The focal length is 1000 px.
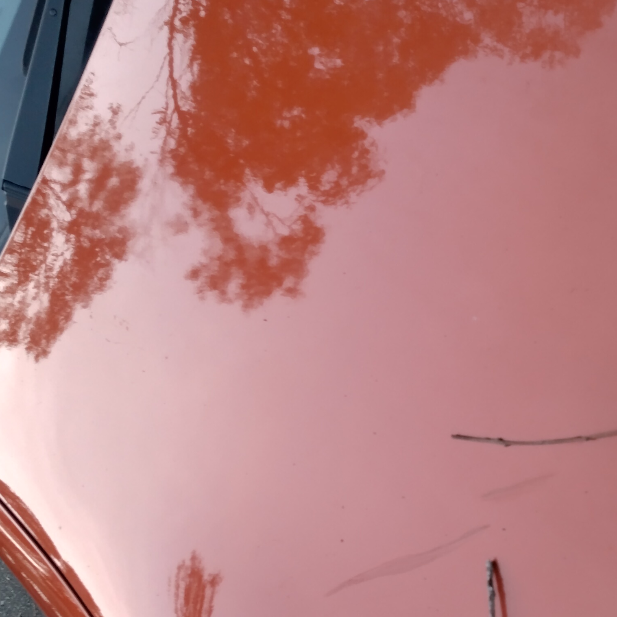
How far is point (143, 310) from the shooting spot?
5.27ft

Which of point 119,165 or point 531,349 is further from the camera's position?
point 119,165

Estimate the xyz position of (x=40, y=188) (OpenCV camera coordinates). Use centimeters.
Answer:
(-42, -18, 173)

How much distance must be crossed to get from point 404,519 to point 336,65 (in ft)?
2.29

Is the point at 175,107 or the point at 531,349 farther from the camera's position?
the point at 175,107

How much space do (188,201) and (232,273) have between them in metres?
0.14

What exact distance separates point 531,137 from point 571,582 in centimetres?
64

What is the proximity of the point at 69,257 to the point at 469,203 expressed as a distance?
643 mm

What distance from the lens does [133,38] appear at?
5.62ft

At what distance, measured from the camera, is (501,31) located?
4.98 ft

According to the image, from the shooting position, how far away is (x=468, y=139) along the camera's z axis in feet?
4.89

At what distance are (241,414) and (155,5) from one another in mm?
669

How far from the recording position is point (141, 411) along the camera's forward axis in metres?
1.57

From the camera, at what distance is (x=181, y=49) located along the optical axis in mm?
1675

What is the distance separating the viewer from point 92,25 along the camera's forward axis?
71.1 inches

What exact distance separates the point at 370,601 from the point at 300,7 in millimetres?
906

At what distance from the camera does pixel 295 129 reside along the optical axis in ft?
5.20

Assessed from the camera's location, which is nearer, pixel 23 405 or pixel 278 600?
pixel 278 600

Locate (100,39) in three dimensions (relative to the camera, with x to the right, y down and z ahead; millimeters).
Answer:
(-321, -418, 1744)

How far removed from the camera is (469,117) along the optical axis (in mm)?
1498

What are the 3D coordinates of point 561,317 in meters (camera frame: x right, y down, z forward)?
(0.35, 0.01, 1.37)
